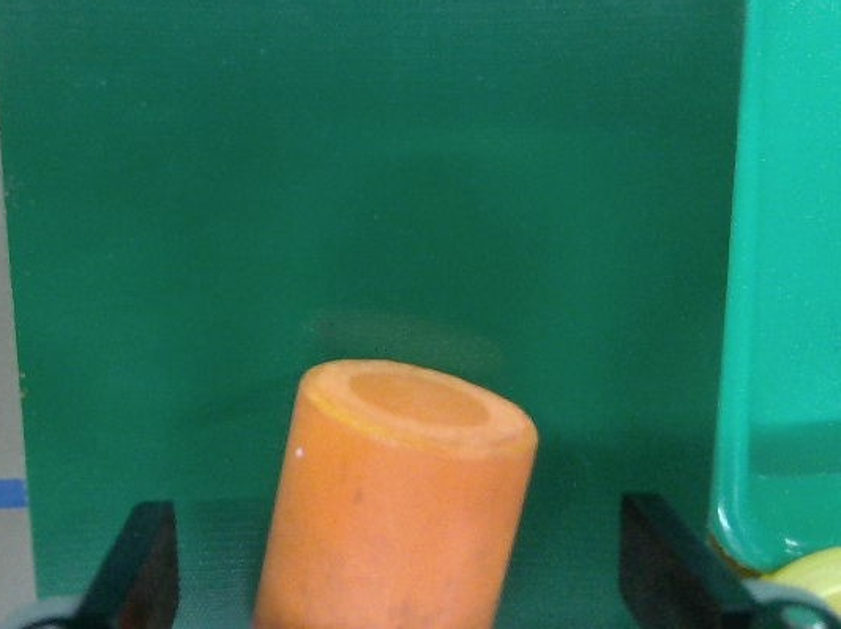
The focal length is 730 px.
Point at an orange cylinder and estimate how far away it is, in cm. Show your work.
Pixel: (407, 462)
Opposite edges: (280, 486), (515, 533)
Size in the image = √((515 − 280)² + (533 − 486)²) = 240 px
True size ≈ 4.6 cm
Depth = focal length × true size ÷ size in the image = 730 × 4.6 ÷ 240 = 14.0 cm
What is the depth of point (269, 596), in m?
0.15
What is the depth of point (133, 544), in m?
0.13
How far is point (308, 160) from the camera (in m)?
0.15
